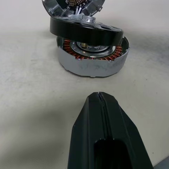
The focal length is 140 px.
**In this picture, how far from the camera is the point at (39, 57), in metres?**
Depth: 0.189 metres.

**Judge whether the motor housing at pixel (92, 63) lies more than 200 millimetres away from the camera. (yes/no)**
No.

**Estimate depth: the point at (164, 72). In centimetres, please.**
Close to 18.4 centimetres.

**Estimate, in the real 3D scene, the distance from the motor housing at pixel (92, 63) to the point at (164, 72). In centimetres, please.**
My estimate is 10.5 centimetres.

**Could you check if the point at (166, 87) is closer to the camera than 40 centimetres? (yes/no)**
Yes.

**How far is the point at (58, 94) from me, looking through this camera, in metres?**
I'd estimate 0.146 metres.

